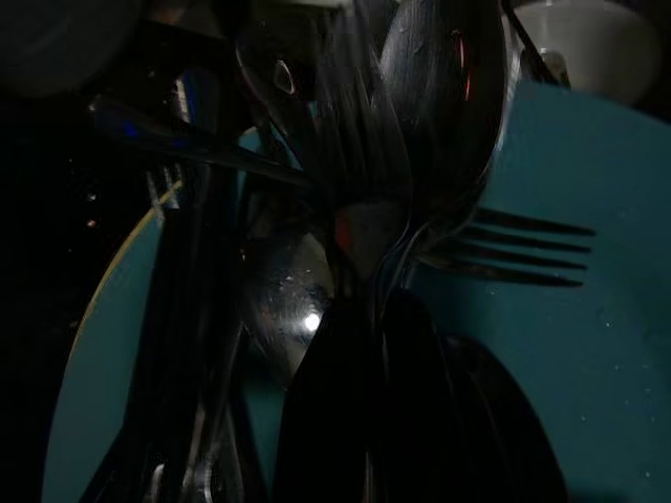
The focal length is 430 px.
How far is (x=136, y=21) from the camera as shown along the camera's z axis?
0.260 meters

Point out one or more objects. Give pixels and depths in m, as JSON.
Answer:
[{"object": "spoon", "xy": [440, 116], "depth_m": 0.115}, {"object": "fork", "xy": [523, 246], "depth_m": 0.125}]

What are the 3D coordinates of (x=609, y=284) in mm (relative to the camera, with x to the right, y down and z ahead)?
(74, 10, 117)

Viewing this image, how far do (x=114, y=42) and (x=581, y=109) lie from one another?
0.253m

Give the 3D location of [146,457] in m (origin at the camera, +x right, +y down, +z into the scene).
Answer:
(-0.048, 0.052, 0.104)

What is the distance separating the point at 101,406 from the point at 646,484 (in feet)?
0.496

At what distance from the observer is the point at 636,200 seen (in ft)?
0.384

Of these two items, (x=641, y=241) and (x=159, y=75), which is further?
(x=159, y=75)

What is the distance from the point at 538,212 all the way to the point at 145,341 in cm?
12.1

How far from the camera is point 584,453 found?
0.355 feet

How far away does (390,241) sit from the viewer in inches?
4.35

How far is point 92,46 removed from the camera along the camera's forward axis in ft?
0.796

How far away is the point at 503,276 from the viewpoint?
0.410 feet

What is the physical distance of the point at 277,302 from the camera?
116 mm

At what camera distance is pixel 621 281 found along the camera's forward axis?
11.6cm

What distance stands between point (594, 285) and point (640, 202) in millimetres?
26

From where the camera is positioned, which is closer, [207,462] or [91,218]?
[207,462]
